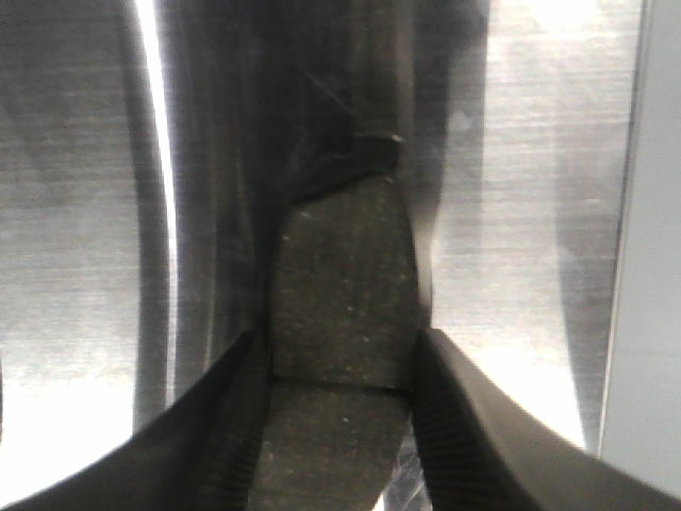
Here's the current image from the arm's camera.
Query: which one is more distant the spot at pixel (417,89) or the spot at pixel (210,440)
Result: The spot at pixel (417,89)
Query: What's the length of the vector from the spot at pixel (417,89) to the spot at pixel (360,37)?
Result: 0.7 inches
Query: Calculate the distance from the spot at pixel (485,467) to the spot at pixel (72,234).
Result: 4.4 inches
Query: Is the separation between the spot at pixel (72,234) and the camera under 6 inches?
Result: Yes
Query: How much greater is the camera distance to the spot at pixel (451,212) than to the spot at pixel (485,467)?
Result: 2.4 inches
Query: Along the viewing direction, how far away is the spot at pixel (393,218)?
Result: 4.3 inches
